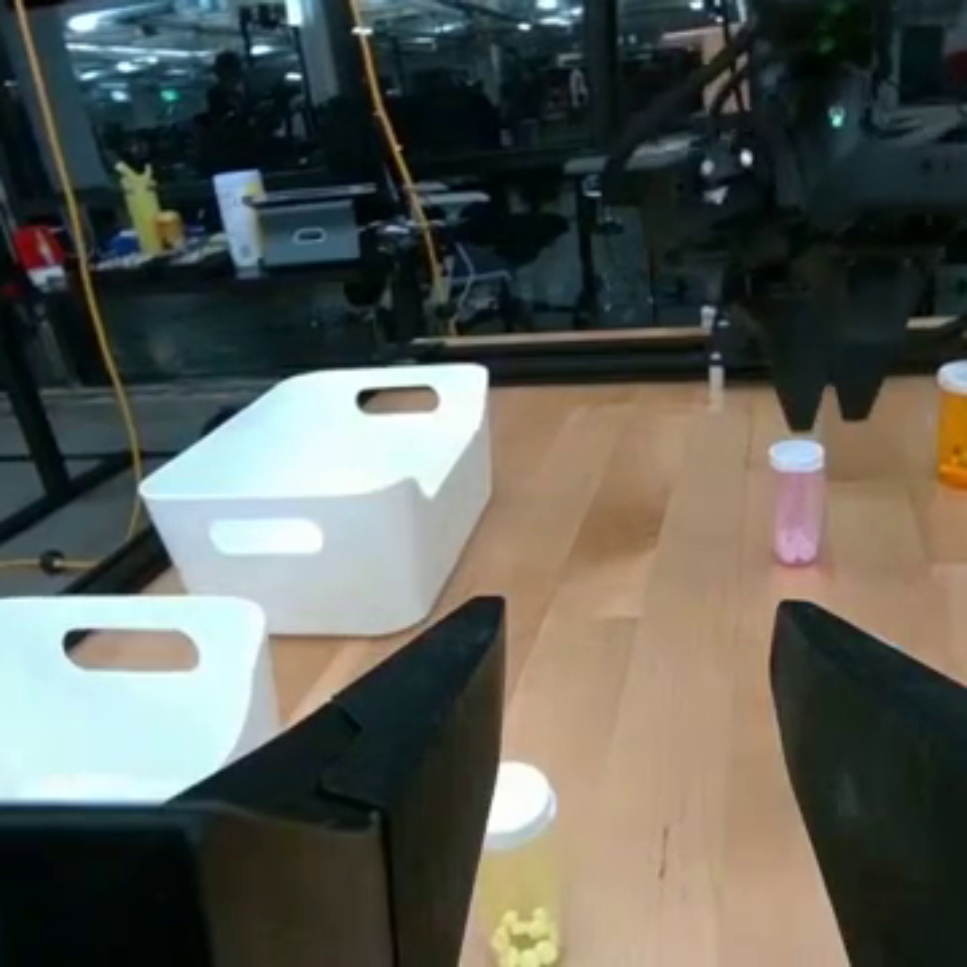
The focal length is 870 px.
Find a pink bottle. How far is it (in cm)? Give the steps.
Pixel: (793, 455)
Edges: (796, 439), (803, 562)
Size in pixels = √((803 - 796)² + (562 - 439)²) = 123 px
Actual size ≈ 6.5 cm
Distance from the camera = focal length × actual size / size in pixels = 870 × 6.5 / 123 = 46.0 cm
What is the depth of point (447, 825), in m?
0.07
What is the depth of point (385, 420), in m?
0.57
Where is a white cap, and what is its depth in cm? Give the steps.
Pixel: (525, 804)
Edges: (515, 847), (531, 768)
Size in pixels = √((531 - 515)² + (847 - 768)²) = 81 px
Actual size ≈ 2.2 cm
Distance from the camera = focal length × actual size / size in pixels = 870 × 2.2 / 81 = 23.6 cm
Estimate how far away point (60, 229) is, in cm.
224.4
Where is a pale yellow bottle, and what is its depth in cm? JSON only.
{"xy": [519, 885], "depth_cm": 24.9}
